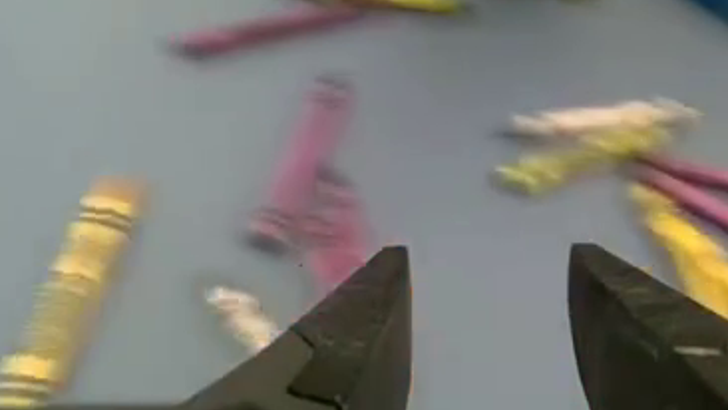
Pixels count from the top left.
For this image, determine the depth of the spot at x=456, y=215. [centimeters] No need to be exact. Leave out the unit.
26

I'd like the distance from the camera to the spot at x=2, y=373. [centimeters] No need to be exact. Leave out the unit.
22

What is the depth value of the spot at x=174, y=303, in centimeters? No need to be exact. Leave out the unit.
23

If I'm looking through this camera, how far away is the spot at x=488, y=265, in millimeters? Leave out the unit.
245

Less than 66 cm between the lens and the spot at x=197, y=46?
yes

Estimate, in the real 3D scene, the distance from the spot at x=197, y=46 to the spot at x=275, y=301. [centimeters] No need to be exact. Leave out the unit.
13

